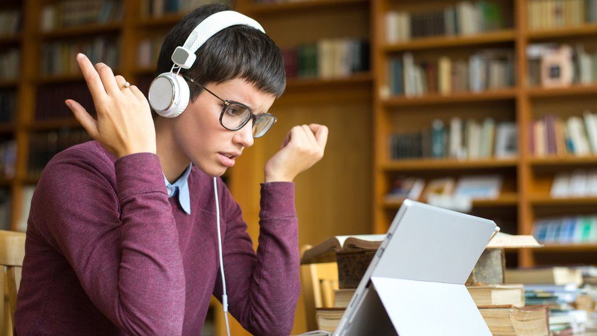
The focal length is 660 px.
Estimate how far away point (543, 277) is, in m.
1.69
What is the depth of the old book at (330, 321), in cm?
105.3
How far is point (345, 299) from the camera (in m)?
1.12
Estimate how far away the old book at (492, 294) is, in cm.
103.8
